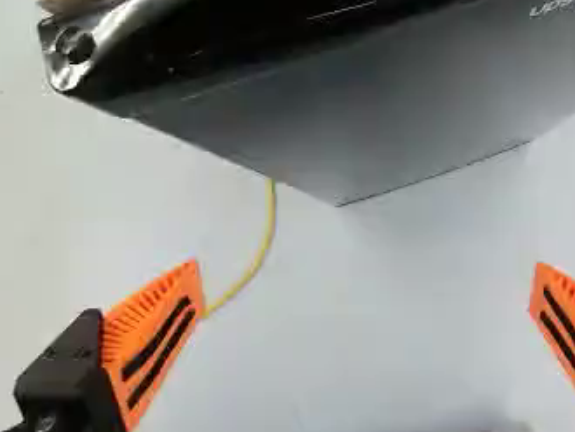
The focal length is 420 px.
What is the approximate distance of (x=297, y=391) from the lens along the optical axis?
0.94m

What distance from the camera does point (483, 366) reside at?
33.33 inches

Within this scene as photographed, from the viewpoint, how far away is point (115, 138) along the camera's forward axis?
41.18 inches

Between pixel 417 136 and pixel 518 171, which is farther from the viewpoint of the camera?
pixel 518 171

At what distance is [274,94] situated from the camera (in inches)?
8.20

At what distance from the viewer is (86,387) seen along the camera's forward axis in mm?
128

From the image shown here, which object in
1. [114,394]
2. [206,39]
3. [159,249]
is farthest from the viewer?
[159,249]

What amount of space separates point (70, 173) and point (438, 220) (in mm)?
853

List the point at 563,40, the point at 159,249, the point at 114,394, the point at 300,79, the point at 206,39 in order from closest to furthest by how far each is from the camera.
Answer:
the point at 114,394 → the point at 206,39 → the point at 300,79 → the point at 563,40 → the point at 159,249

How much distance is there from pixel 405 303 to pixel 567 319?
777 mm

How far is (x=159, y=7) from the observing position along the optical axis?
6.45 inches

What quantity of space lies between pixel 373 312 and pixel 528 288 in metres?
0.34

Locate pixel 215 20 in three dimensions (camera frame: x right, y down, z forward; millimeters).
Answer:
(-28, -77, 165)

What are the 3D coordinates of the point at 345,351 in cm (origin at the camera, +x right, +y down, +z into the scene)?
(13.0, 29.0, 91.3)

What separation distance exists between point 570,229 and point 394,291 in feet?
1.35

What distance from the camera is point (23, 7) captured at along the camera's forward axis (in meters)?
1.12

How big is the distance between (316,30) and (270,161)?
18.0cm

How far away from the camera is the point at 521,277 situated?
0.84 metres

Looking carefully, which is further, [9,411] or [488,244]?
[9,411]

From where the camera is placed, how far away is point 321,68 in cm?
19.0

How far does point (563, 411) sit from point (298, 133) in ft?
2.95

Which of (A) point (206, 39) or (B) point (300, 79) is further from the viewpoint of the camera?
(B) point (300, 79)

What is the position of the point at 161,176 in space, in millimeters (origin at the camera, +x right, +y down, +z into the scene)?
(-280, -93, 1016)
